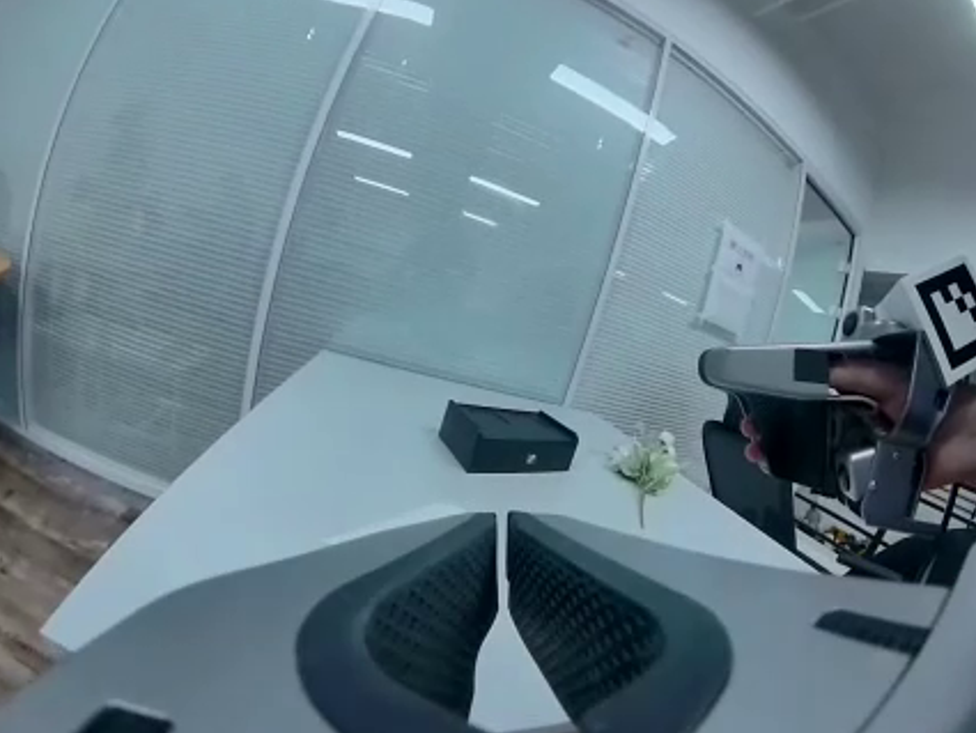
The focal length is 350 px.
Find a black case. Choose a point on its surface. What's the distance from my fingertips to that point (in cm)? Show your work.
Where the fingertips would meet: pixel (525, 506), depth ≈ 11.0 cm
Black case: pixel (508, 437), depth ≈ 62.8 cm
Ahead = object depth − fingertip depth = 62.8 − 11.0 = 51.8 cm
Right of the fingertips ≈ 0.5 cm
Down from the fingertips ≈ 11.5 cm
Distance = √(ahead² + right² + down²) = √(51.8² + 0.5² + 11.5²) = 53.1 cm
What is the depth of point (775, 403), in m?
0.181
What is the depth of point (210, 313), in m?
0.947
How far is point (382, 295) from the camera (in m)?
1.105
